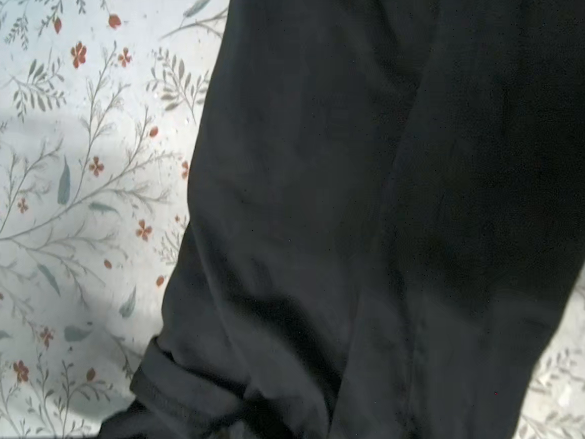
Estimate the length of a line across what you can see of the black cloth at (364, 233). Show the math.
Physical span ≈ 20.7 cm
Opposite edges: (189, 183), (569, 293)
Span in the image = √((569 - 189)² + (293 - 183)²) = 396 px
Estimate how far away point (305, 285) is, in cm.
18.5
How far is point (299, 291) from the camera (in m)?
0.186
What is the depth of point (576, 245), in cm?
15.5
